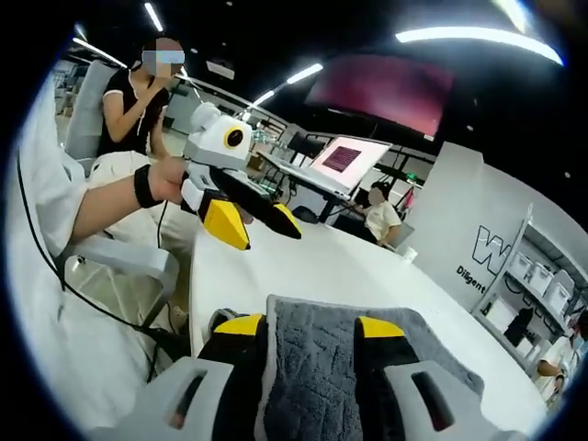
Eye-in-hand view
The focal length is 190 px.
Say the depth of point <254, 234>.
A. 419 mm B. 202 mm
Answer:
A. 419 mm
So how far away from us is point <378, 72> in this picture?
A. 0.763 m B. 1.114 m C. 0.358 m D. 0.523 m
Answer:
D. 0.523 m
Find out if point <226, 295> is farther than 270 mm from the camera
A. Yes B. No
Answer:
B. No
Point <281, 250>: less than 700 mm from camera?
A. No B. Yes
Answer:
B. Yes
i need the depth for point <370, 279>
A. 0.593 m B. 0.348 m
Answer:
B. 0.348 m
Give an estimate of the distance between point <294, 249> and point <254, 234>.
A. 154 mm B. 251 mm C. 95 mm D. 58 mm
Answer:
C. 95 mm
